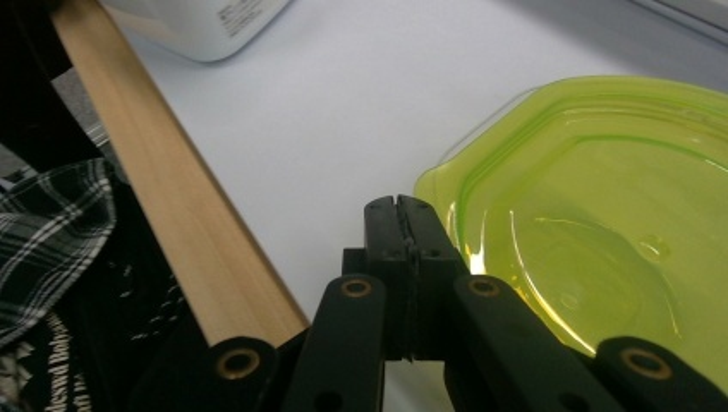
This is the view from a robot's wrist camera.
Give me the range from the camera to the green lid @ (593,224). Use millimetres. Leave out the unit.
149
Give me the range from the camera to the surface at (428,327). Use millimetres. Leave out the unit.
79
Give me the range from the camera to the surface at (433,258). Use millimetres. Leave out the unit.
79
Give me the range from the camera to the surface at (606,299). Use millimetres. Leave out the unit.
128
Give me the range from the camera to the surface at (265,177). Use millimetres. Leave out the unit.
194
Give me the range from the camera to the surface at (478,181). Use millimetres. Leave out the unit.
166
